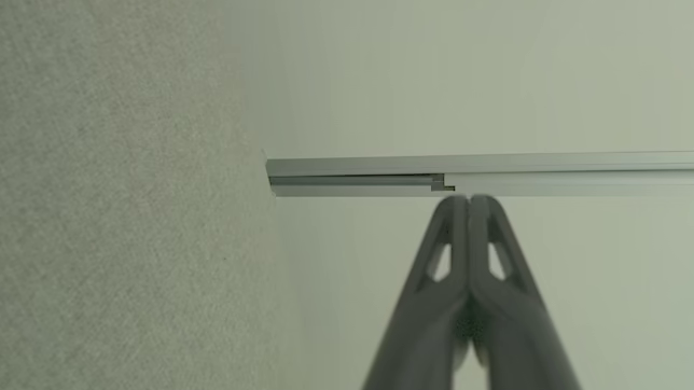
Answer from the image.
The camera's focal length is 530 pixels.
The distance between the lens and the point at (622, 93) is 62.5 centimetres.
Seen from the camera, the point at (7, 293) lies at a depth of 20.7 centimetres.
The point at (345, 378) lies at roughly 96.8 centimetres from the camera.
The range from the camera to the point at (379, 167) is 75.8 centimetres.
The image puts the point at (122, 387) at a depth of 26.3 centimetres.
